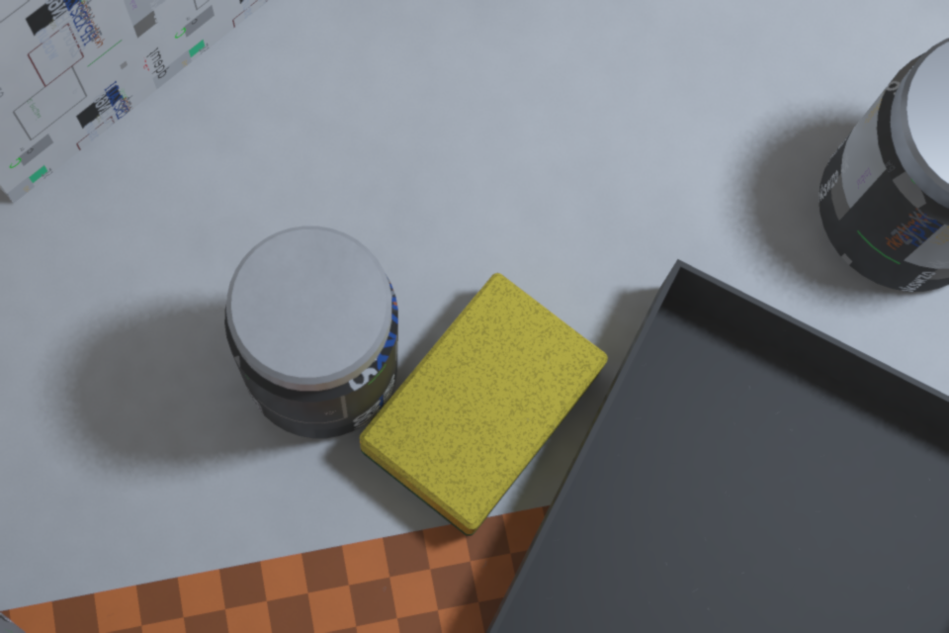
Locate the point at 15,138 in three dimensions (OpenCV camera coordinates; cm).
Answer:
(-18.5, -7.1, 58.7)

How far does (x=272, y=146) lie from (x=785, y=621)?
298 mm

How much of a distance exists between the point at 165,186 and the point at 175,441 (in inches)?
4.45

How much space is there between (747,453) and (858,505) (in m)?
0.051

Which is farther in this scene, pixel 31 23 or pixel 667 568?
pixel 667 568

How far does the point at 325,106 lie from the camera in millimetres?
650

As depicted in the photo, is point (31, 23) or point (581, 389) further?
point (581, 389)

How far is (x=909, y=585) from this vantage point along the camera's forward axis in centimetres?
60.4

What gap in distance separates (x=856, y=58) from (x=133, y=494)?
0.376 metres

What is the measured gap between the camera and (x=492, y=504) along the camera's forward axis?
581mm

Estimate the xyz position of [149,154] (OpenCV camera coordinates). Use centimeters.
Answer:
(-14.2, -7.1, 63.9)

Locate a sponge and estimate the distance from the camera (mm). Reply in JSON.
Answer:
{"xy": [481, 404], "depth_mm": 590}

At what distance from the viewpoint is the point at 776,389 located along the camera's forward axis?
62.3 cm

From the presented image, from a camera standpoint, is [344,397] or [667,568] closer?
[344,397]

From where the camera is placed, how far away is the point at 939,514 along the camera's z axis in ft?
2.011

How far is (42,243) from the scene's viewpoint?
62.6cm

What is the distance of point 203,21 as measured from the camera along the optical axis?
2.064ft

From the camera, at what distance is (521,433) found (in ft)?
1.929
